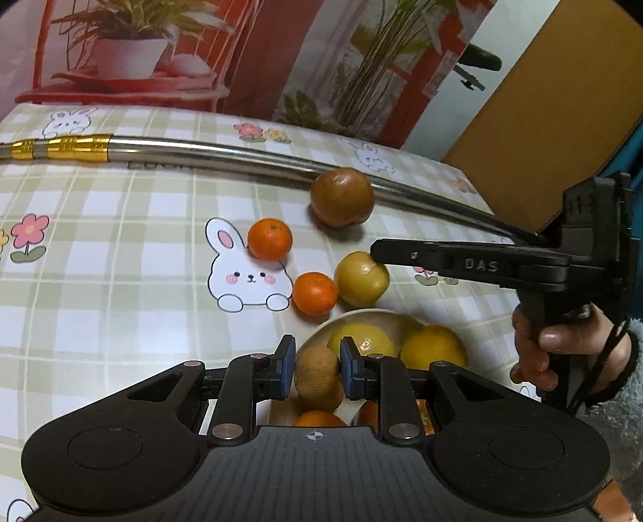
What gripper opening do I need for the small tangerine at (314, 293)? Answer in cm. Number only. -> 3
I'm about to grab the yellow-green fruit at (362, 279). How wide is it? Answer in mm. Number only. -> 40
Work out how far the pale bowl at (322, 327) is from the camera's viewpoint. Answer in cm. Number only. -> 19
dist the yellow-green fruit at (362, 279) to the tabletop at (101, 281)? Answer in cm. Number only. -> 19
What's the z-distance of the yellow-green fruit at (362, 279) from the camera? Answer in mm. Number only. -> 219
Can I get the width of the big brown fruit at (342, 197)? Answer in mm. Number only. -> 59
